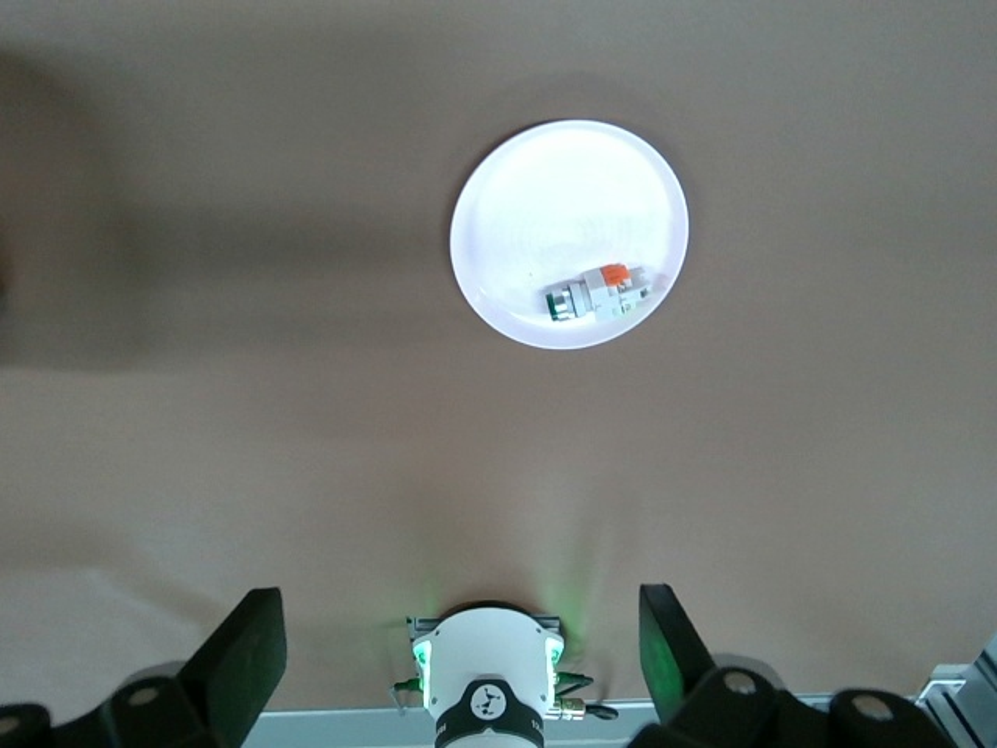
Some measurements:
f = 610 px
**Question:** Is the plate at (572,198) located on the left relative to the gripper in this image?
1: No 2: Yes
**Answer:** 1: No

**Question:** Which vertical adjustment, up or down in the camera picture, aims the jaws straight at the plate?
1: up 2: down
**Answer:** 1: up

**Question:** After a 10 centimeters push forward along its pointing axis, is the end effector still shy of the plate?
1: No 2: Yes
**Answer:** 2: Yes

